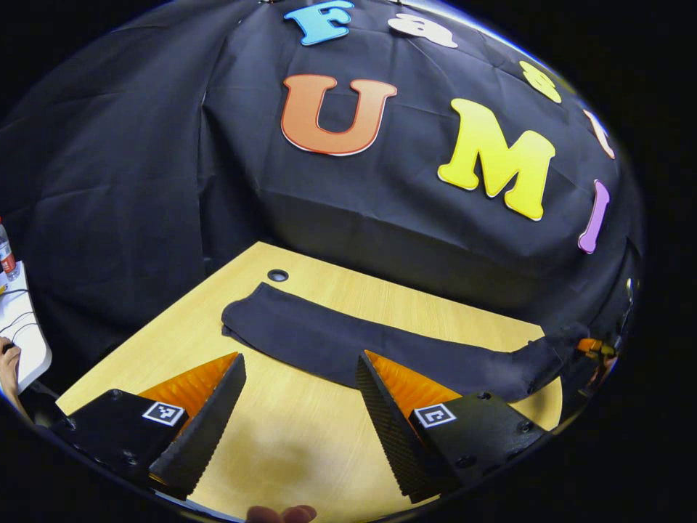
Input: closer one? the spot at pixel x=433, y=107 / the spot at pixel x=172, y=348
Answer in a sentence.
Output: Depth-wise, of the spot at pixel x=433, y=107 and the spot at pixel x=172, y=348, the nearer is the spot at pixel x=172, y=348.
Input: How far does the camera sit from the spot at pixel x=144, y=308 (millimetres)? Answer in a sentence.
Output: The spot at pixel x=144, y=308 appears at a camera distance of 625 mm.
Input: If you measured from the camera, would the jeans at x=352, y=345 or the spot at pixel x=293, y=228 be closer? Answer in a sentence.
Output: Between the spot at pixel x=293, y=228 and the jeans at x=352, y=345, the nearer to the camera turns out to be the jeans at x=352, y=345.
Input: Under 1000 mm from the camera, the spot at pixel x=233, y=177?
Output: Yes.
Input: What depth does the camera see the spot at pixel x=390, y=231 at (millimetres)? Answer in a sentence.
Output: The scene depth at the spot at pixel x=390, y=231 is 628 mm.
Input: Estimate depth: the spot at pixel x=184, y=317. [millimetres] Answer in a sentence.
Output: Measured from the camera, the spot at pixel x=184, y=317 is 359 mm away.
